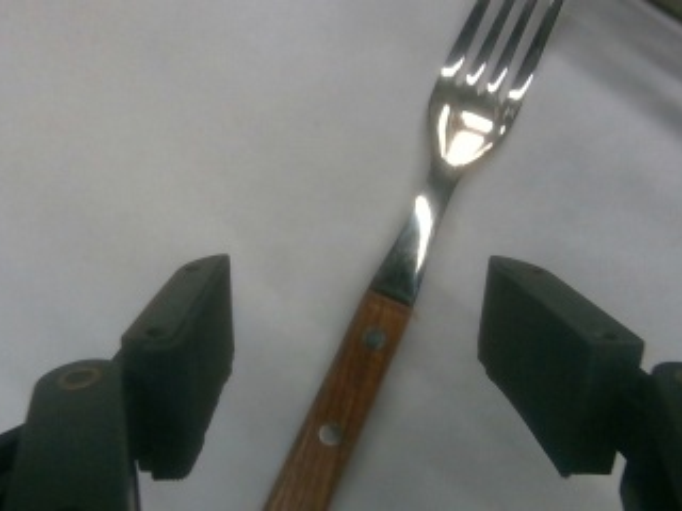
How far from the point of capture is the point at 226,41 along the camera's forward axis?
140mm

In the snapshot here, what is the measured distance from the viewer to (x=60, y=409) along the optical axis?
0.055 m

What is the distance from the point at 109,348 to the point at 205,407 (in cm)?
7.5

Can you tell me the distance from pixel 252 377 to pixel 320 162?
66mm

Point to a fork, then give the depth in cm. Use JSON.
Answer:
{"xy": [365, 352], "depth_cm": 12.0}

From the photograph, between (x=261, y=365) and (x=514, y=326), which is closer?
(x=514, y=326)

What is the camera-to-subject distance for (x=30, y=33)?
143mm

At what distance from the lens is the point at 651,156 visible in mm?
133

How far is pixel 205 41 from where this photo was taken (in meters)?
0.140

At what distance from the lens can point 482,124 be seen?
134mm

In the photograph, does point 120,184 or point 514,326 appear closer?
point 514,326

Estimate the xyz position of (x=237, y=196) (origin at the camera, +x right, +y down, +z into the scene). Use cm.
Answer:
(-3.1, -1.7, 13.7)

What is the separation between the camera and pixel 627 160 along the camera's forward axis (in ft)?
0.437

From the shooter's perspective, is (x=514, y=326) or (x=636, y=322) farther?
(x=636, y=322)

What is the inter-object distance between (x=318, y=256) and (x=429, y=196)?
0.036 meters

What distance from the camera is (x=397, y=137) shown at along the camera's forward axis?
13.6 centimetres

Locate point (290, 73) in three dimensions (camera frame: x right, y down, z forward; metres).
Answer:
(-0.015, -0.055, 0.138)

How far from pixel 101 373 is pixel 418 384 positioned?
3.57 inches
